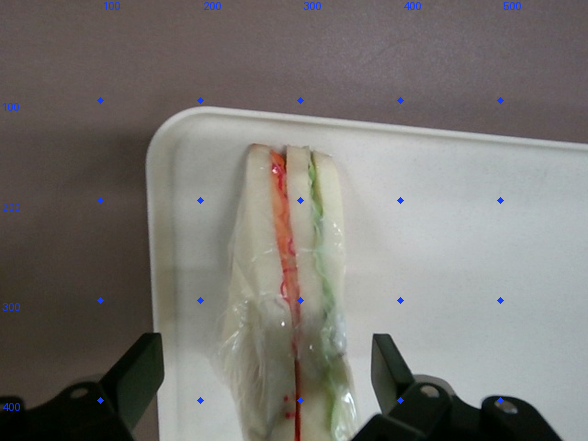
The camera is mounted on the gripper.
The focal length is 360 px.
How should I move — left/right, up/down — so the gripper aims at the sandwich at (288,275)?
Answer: Right 0.009 m, up 0.028 m
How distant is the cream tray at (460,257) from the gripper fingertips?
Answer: Around 0.140 m
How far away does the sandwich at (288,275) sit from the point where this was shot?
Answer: Around 0.166 m
